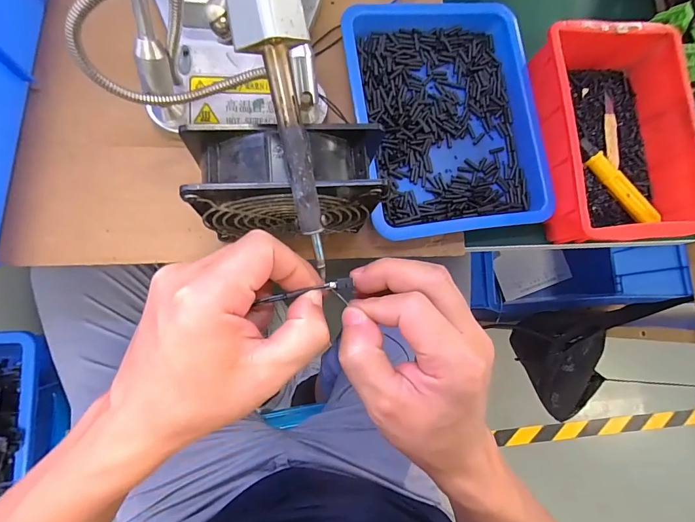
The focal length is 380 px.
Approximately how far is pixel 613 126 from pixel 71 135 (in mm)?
500

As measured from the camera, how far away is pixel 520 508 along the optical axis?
0.813 ft

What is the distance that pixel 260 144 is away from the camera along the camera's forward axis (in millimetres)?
218

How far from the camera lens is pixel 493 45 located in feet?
1.23

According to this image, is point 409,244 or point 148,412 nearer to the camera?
point 148,412

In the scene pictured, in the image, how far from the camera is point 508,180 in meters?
0.36

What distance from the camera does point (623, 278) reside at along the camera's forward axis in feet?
3.48

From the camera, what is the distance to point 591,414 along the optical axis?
1.19m

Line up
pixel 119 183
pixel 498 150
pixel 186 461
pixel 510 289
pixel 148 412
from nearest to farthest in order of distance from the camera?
pixel 148 412 → pixel 119 183 → pixel 498 150 → pixel 186 461 → pixel 510 289

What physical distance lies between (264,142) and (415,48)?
0.748 ft

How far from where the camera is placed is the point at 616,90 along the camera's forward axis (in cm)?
38.2

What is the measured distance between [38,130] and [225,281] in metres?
0.26

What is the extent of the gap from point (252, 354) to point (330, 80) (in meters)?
0.28

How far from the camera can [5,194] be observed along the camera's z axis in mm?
301

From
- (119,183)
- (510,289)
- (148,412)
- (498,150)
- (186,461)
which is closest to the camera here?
(148,412)

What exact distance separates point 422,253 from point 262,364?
7.84 inches

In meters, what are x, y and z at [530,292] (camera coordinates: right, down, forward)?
(0.518, 0.089, 1.059)

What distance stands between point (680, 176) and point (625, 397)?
42.66 inches

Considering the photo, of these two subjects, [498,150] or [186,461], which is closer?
[498,150]

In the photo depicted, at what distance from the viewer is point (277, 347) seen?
196 mm

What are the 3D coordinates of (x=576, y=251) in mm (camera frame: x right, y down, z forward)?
(647, -28, 1052)

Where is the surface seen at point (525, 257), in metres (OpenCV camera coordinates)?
(0.488, -0.009, 1.027)

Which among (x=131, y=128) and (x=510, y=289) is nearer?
(x=131, y=128)
